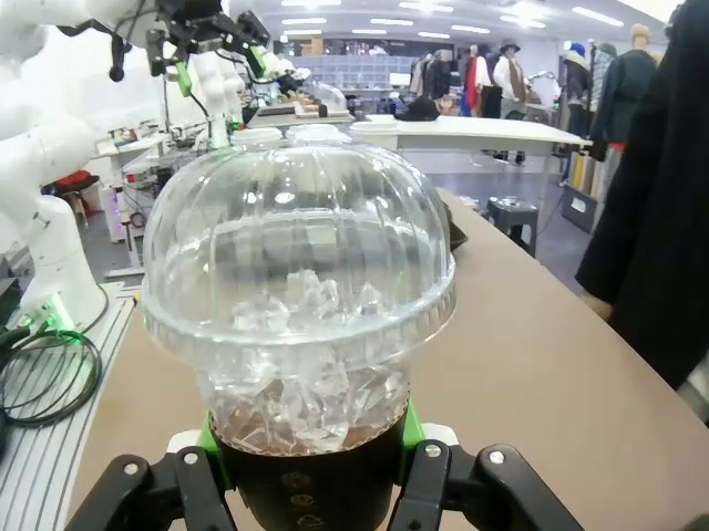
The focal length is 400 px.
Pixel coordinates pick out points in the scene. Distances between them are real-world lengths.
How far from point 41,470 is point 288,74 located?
2.416 meters

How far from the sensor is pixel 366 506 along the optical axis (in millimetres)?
106

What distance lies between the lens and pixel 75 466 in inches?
15.80

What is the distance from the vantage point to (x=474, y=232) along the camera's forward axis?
0.686 m

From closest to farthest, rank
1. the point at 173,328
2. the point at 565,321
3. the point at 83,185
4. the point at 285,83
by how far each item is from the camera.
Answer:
the point at 173,328, the point at 565,321, the point at 285,83, the point at 83,185

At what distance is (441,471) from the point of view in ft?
0.292

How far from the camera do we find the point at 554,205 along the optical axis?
350.8 centimetres

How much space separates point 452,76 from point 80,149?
19.117 feet

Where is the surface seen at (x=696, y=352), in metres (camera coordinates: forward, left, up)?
(0.336, -0.394, -0.088)

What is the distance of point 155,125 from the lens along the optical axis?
2144 millimetres

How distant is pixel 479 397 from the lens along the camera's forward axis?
0.352 m

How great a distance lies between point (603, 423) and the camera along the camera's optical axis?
1.007ft

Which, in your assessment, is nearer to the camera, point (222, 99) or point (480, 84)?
point (222, 99)

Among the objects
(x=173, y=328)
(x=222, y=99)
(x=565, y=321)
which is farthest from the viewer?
(x=222, y=99)

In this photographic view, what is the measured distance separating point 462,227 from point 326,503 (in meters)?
0.657

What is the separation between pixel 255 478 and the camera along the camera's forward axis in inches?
3.72

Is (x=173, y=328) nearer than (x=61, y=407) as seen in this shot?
Yes

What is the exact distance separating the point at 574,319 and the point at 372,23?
583.2 cm

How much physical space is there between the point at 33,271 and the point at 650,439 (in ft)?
11.667

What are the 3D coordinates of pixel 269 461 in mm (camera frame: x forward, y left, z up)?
(90, 21, -46)

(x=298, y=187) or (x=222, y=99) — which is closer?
(x=298, y=187)

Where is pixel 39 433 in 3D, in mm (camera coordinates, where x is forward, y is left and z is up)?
(438, 479, -238)

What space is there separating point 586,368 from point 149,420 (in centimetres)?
44.3
